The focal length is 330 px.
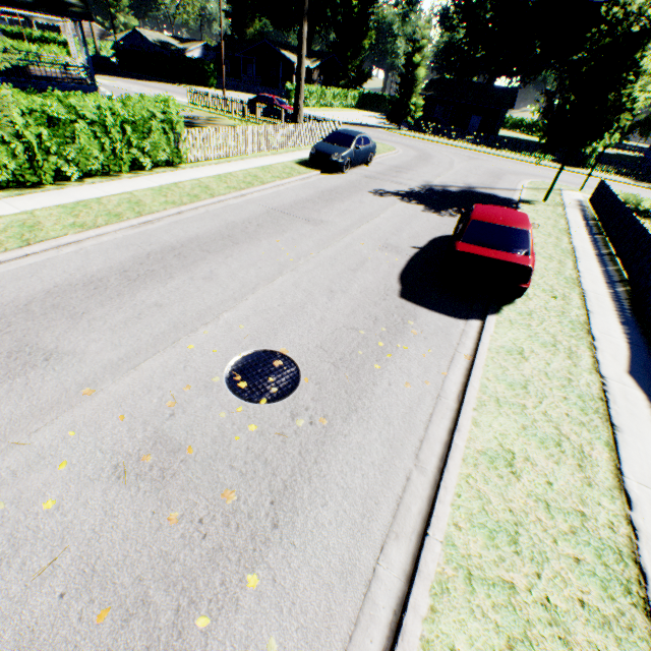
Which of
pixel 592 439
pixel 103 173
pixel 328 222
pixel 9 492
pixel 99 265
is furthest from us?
pixel 103 173

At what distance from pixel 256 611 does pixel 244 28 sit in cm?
9068

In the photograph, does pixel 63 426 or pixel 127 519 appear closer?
pixel 127 519

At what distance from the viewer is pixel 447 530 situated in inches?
137

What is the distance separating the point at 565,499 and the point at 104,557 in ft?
16.5

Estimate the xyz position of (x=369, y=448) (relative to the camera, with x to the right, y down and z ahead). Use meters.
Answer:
(0.58, 1.61, 4.28)

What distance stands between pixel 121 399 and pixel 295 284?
160 inches

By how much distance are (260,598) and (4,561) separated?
2286mm

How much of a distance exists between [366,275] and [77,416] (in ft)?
20.4

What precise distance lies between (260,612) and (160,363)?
135 inches

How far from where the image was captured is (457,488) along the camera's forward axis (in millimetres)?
3877

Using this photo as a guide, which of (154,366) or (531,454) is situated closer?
(531,454)

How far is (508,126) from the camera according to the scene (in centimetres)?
6438

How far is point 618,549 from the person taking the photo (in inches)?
141

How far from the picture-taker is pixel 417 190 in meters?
15.6

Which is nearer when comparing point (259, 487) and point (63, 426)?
point (259, 487)

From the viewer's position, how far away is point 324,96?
46.0m

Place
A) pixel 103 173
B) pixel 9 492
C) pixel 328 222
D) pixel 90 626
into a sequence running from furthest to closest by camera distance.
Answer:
pixel 103 173
pixel 328 222
pixel 9 492
pixel 90 626

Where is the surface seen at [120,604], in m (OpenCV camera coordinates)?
(-1.74, 2.37, 2.76)

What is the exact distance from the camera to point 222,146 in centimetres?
1505

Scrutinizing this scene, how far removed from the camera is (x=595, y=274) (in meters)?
9.93

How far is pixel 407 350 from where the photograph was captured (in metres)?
5.98

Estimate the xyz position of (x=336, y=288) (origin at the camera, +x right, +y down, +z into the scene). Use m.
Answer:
(0.24, -0.84, 7.37)
